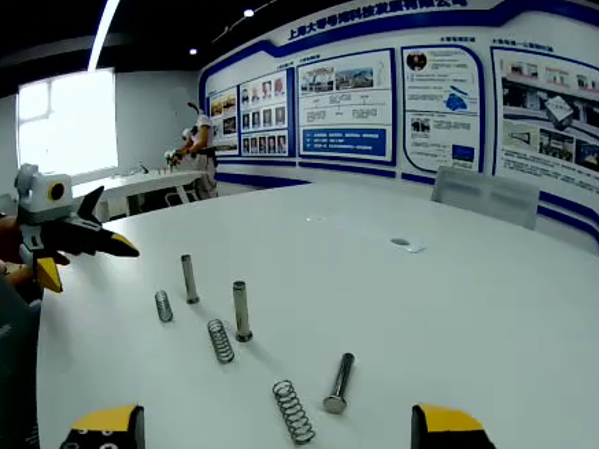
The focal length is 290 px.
Prompt: camera to pixel (372, 129) distance pls
(in cm) Tell me briefly.
Response: About 239 centimetres from the camera.

Prompt: camera to pixel (331, 347) distance pls
(in cm) Tell me briefly.
Response: About 24 centimetres from the camera.

Prompt: camera to pixel (294, 74) distance pls
(in cm) Tell me briefly.
Response: About 290 centimetres from the camera.

